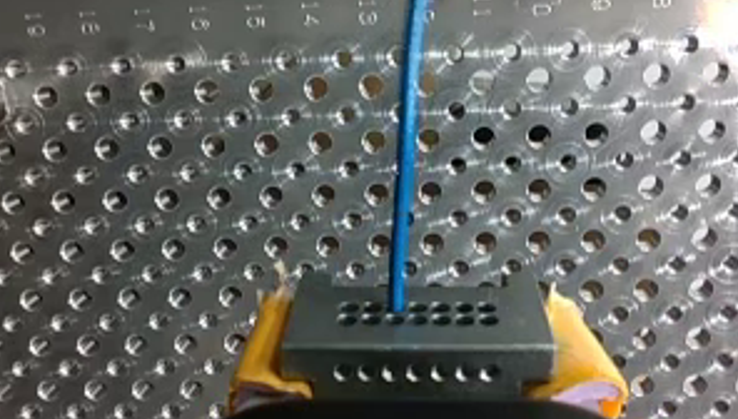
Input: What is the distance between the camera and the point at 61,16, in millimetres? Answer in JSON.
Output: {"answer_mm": 275}
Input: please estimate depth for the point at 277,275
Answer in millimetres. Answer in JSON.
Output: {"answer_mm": 293}
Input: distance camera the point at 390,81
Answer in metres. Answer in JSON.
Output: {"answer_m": 0.269}
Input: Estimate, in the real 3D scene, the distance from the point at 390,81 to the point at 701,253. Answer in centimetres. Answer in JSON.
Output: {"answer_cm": 13.2}
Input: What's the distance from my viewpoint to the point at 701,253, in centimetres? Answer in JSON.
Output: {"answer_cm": 27.3}
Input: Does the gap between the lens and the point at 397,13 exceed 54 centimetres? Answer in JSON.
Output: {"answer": false}
